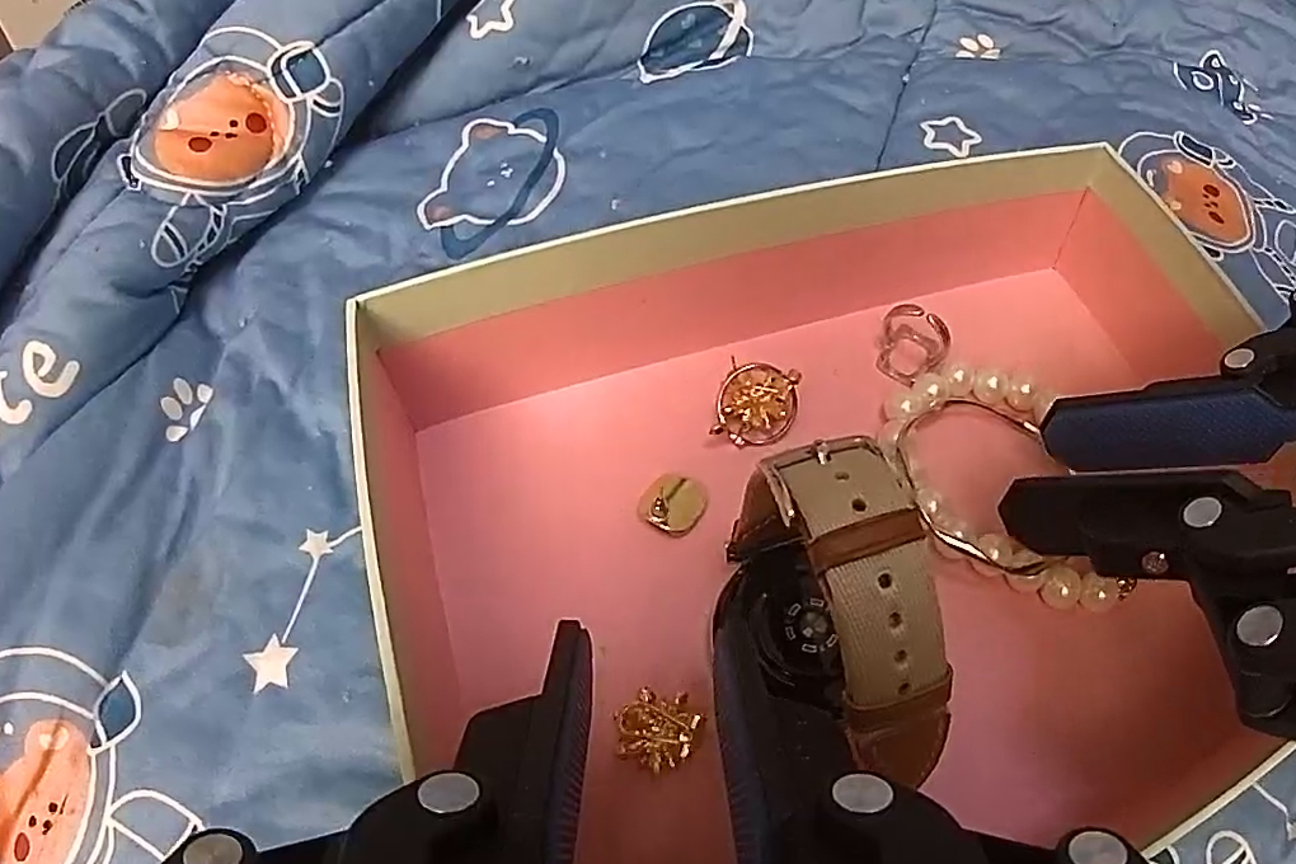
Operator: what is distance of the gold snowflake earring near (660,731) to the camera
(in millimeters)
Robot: 147 millimeters
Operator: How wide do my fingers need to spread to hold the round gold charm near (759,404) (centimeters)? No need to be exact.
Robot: 2 centimeters
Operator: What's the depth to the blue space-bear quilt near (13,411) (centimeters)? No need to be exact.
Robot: 16 centimeters
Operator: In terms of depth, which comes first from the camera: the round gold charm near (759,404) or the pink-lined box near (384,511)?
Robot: The pink-lined box
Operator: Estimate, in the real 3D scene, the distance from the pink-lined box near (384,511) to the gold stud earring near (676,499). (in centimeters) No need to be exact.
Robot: 7 centimeters
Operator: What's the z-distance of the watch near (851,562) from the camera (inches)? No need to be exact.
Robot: 4 inches
